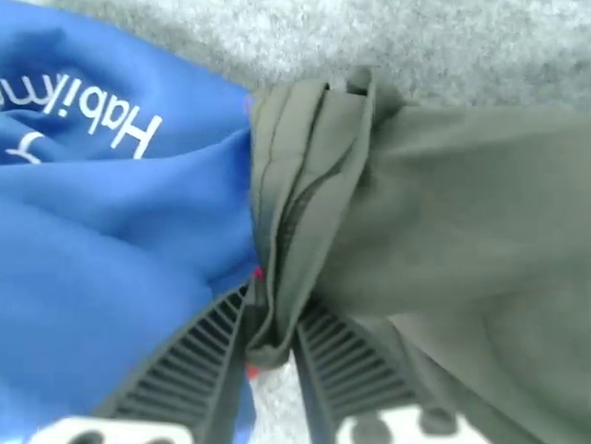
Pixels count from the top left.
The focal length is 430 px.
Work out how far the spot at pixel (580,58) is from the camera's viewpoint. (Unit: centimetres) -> The spot at pixel (580,58) sits about 20.1 centimetres away.
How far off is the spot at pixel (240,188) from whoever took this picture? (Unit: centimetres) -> 15.4 centimetres or so.
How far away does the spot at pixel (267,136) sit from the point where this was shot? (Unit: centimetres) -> Around 13.8 centimetres.
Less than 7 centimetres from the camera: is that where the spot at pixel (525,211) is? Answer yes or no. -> No.
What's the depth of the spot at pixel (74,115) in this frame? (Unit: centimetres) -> Roughly 18.5 centimetres.
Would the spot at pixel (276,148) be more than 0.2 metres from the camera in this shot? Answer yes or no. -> No.
